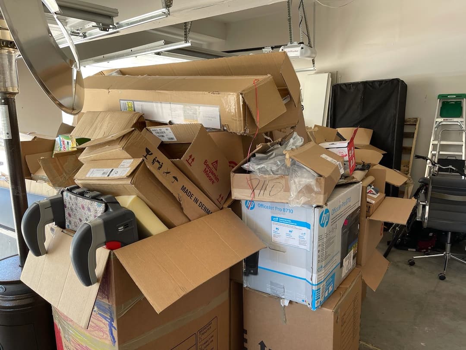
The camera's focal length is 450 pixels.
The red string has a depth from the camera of 1.9 m.
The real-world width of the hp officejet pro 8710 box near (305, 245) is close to 0.4 m.
